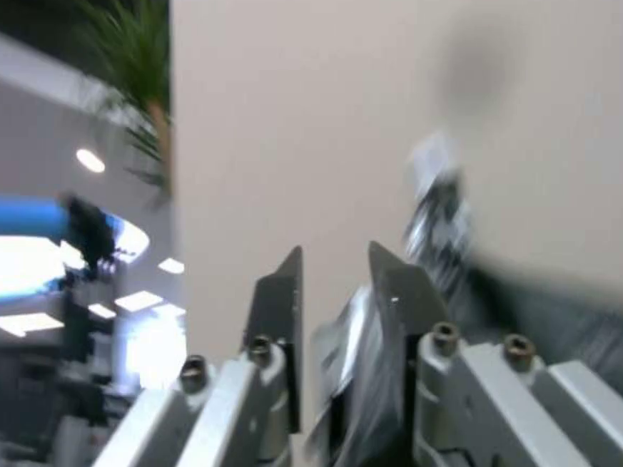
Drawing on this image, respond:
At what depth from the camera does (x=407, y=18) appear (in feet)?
1.291

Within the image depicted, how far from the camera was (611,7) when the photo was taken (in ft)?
0.868

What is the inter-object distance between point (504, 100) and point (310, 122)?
0.260 metres

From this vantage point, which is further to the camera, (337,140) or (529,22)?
(337,140)

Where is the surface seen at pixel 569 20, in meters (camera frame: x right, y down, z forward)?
(0.211, -0.131, 0.282)

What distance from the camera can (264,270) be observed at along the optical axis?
0.555m

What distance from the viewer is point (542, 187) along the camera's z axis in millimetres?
290

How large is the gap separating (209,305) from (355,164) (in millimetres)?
394

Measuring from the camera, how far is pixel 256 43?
2.050 ft

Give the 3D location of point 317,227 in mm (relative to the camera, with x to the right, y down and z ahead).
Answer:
(8, -6, 475)

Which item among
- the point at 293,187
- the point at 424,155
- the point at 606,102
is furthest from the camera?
the point at 293,187

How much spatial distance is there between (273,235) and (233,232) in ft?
0.399

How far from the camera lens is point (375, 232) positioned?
40.6cm

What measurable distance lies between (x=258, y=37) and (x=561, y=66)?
1.571ft

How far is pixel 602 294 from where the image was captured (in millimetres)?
258

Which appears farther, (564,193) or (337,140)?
(337,140)

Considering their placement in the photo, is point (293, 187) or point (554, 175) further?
point (293, 187)

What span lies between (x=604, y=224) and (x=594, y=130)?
0.055m

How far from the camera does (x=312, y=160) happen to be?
1.618ft

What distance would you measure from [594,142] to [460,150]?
4.06 inches

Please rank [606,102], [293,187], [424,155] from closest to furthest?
[606,102], [424,155], [293,187]

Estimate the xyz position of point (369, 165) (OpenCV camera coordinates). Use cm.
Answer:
(6.9, -6.1, 41.8)

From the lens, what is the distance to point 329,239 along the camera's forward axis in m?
0.459
